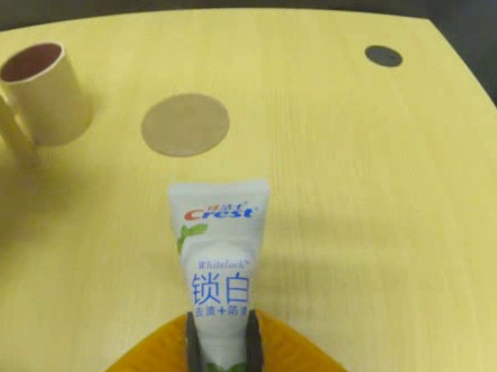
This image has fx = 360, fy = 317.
**Which sits in front relative to the camera, the white toothpaste tube at <219, 251> or the pale wooden desktop at <408, 217>?**
The white toothpaste tube.

**need width of the round brown coaster at <184, 124>
(Unit: cm)**
About 9.5 cm.

**Which is nearest the camera out of the cream cup at <44, 92> and the round brown coaster at <184, 124>?**
The cream cup.

**What's the as-the-crow-flies distance from the round brown coaster at <184, 124> to the white toothpaste tube at <219, 251> in cm?**
About 25.0 cm.

